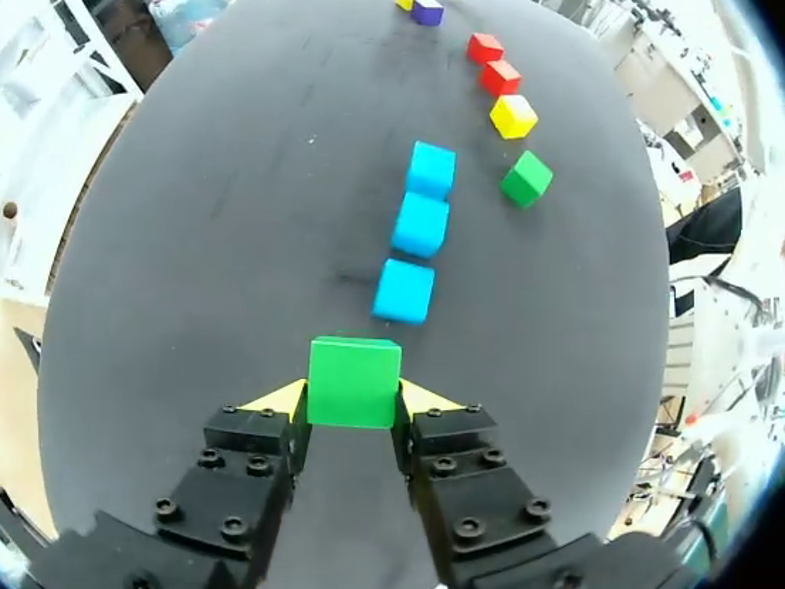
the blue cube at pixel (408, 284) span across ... 0.03m
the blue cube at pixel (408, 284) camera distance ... 0.18m
